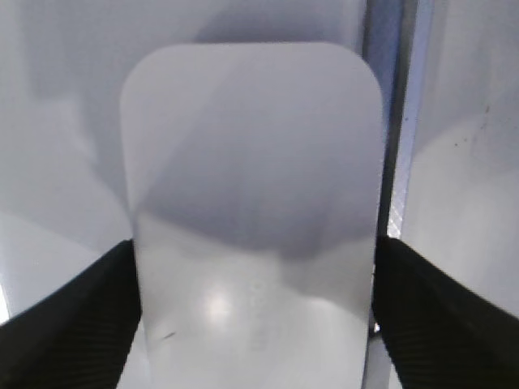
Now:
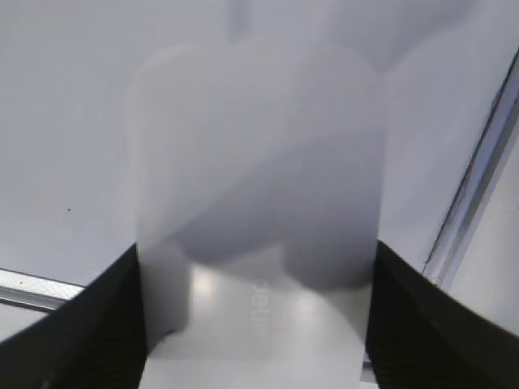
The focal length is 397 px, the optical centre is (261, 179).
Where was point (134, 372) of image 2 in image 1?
on the gripper
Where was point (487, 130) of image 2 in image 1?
[372, 17]
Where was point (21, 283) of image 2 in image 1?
out of view
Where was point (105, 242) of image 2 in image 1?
out of view
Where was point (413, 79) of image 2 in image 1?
out of view
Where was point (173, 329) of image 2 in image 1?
moved
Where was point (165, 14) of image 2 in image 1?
out of view
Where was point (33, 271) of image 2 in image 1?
out of view
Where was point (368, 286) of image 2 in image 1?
on the gripper
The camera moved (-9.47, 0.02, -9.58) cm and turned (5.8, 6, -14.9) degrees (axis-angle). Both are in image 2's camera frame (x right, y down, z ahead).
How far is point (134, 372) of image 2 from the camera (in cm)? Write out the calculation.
In image 1: it moves with the camera, so can't triangulate
Depth by eye ≈ 9.6 cm
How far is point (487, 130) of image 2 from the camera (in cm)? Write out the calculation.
In image 1: (372, 17)
Lens distortion: small
Without the rotation = (372, 17) rotated by (-5.8, -6, 14.9) degrees = (356, 92)
Parallax in x = 356 − 487 = -131 px
Pixels from centre = 356 − 261 = 95 px
Depth = (focal length × move right − pixels from centre × move ahead) / parallax = (397 × (-9.47) − 95 × (-9.58)) / (-131) = (-3759.59 − (-910.1)) / (-131) = -2849.49 / (-131) = 21.8 cm
